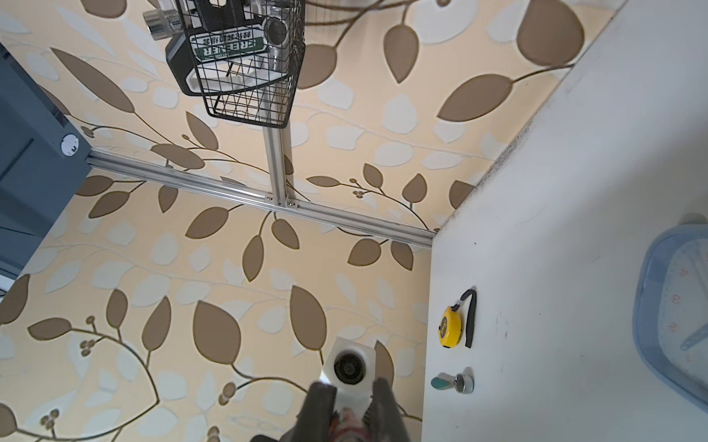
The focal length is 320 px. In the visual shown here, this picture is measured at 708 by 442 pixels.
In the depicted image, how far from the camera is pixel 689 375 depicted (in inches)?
7.23

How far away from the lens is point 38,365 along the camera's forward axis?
66.7 cm

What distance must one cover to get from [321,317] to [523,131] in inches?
21.92

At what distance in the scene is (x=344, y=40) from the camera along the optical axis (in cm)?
44.5

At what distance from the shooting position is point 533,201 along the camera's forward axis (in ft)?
1.38

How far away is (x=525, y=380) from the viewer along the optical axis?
1.221ft

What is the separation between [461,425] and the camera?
497 mm

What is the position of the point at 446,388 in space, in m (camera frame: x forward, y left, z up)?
(0.558, -0.159, -0.269)

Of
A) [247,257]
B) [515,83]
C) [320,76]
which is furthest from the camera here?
[247,257]

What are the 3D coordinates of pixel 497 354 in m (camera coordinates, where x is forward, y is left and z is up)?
(0.436, -0.192, -0.167)

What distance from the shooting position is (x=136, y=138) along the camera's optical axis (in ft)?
2.52

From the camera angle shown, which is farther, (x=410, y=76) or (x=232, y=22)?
(x=410, y=76)

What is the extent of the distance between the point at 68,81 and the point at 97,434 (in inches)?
26.88

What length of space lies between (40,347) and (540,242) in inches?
39.02

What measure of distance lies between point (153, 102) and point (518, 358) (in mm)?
764

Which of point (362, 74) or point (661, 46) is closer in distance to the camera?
point (661, 46)

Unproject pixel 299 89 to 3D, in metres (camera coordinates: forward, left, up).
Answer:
(0.536, 0.092, 0.208)

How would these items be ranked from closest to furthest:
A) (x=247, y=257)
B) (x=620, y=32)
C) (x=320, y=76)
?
1. (x=620, y=32)
2. (x=320, y=76)
3. (x=247, y=257)

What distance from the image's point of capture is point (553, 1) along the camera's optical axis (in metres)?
0.37

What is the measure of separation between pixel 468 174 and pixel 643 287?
0.42 meters

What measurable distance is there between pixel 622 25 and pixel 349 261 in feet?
2.12

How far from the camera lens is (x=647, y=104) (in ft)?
0.93
